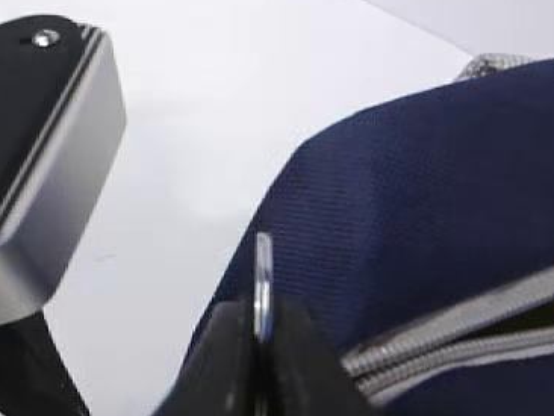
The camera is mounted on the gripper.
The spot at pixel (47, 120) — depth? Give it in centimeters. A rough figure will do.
Maybe 15 centimeters.

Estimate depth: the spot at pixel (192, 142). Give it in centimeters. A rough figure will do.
Close to 53 centimeters.

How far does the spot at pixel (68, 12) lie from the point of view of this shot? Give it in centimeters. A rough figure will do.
65 centimeters, roughly.

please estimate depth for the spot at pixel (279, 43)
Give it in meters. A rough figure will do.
About 0.64 meters.

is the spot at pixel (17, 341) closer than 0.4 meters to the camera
Yes.

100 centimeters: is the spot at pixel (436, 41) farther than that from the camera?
No.

